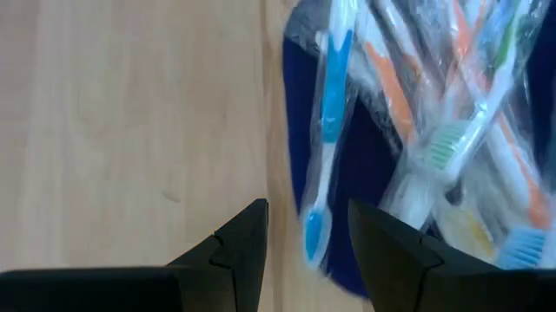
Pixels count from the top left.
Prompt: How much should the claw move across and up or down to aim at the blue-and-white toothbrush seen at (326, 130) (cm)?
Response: 1.4 cm to the right, then 1.8 cm up

